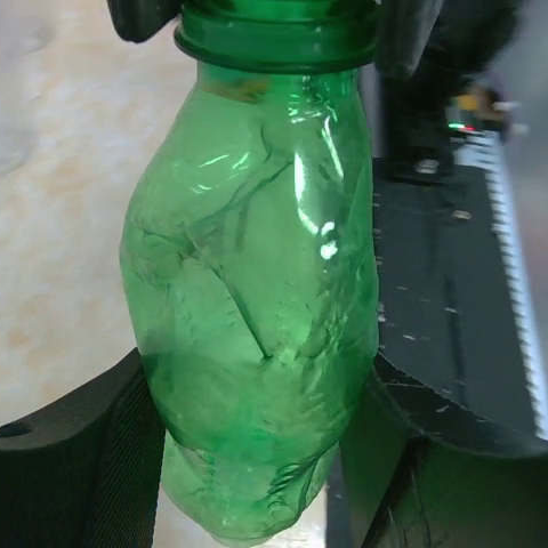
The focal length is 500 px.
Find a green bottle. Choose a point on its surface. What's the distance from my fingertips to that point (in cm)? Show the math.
Where the fingertips would meet: at (255, 338), depth ≈ 14.9 cm
Green bottle: at (249, 257), depth ≈ 9.0 cm
Ahead = object depth − fingertip depth = 9.0 − 14.9 = -5.9 cm
Right of the fingertips ≈ -0.1 cm
Down from the fingertips ≈ -2.2 cm
Distance = √(ahead² + right² + down²) = √((-5.9)² + (-0.1)² + (-2.2)²) = 6.3 cm
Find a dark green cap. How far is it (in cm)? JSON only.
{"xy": [279, 37], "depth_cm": 7.7}
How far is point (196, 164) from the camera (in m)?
0.09
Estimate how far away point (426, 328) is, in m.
0.37
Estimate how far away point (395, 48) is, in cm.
6.9
